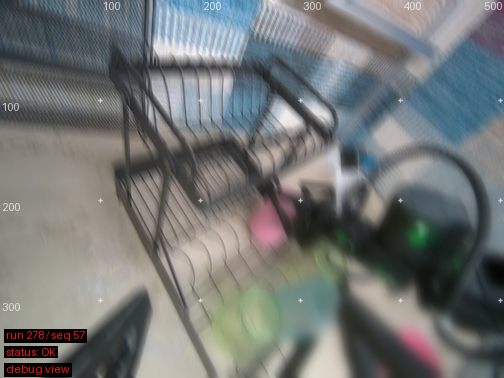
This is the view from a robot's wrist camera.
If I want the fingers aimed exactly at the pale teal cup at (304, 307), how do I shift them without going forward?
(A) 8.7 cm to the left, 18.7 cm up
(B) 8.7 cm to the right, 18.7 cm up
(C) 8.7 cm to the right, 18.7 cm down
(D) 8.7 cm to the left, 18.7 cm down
C
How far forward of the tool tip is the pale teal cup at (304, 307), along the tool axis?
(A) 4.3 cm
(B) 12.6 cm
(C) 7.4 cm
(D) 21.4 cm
B
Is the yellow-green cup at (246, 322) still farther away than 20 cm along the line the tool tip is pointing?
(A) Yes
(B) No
B
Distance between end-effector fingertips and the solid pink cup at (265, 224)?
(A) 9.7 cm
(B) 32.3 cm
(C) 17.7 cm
B
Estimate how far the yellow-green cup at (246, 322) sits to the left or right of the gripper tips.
0.6 cm to the right.
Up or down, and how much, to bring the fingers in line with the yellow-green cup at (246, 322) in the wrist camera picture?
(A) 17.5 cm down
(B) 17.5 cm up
A
